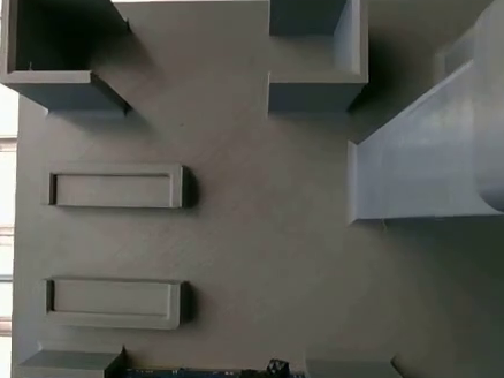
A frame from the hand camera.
narrower than 3 cm, the low grey bracket at column 90, row 186? Reply YES or NO.
Answer:
YES
Sanity check: how long is the low grey bracket at column 90, row 186 really? (in cm)
Answer:
5.6 cm
Depth reading at the low grey bracket at column 90, row 186? (in cm)
Answer:
18.3 cm
